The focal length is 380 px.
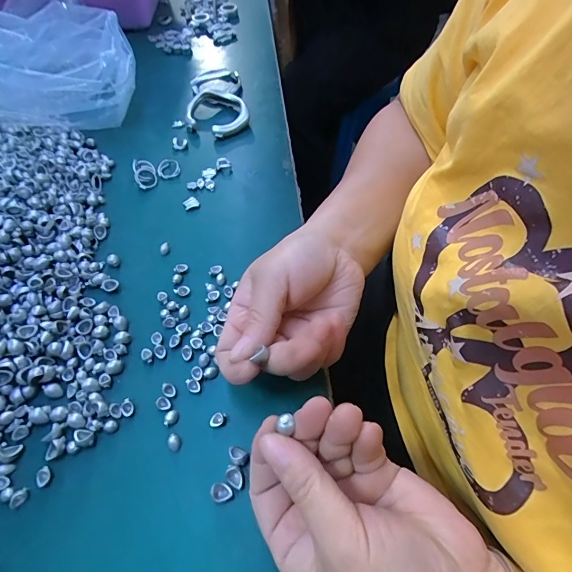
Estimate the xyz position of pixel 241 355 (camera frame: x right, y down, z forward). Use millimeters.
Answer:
(-25, 39, 211)

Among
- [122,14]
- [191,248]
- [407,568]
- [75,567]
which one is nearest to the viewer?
[407,568]

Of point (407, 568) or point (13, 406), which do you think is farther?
point (13, 406)

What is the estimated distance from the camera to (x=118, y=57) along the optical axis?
375 mm

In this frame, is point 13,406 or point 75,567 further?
point 13,406

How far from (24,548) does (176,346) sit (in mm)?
134

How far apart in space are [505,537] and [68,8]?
548 mm

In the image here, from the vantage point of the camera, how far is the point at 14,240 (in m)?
0.300

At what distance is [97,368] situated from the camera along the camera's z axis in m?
0.259

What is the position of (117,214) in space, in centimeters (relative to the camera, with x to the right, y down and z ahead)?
(-15.4, -6.5, 34.4)

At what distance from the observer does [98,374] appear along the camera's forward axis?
0.258 meters

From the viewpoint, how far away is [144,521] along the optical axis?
0.212 meters

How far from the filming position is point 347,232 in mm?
258

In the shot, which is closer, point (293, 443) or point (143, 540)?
point (293, 443)

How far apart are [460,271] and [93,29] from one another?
0.425 metres

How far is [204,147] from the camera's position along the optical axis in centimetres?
39.9

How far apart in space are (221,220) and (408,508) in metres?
0.261

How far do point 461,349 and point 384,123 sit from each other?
22.8 cm

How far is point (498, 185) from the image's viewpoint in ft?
0.589

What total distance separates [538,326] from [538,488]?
0.064 m

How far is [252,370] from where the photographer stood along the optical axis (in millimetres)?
207

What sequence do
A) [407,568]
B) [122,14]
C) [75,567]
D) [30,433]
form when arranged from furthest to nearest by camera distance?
1. [122,14]
2. [30,433]
3. [75,567]
4. [407,568]

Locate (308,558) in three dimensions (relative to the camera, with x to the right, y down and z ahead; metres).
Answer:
(0.010, 0.119, 0.163)
